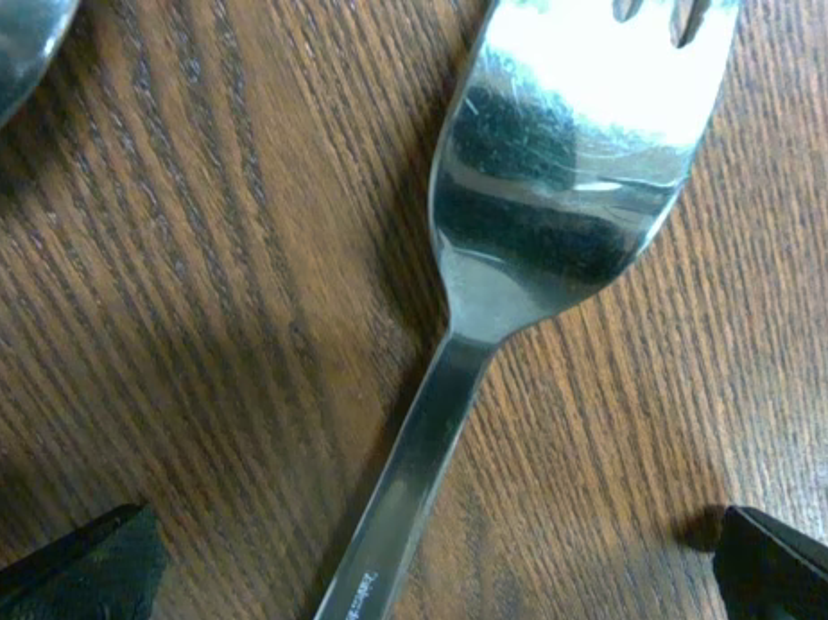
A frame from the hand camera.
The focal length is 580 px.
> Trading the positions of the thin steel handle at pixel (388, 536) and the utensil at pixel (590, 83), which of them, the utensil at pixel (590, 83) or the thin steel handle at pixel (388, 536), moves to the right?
the thin steel handle
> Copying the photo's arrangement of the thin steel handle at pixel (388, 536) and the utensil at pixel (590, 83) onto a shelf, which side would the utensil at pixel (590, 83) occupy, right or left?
right
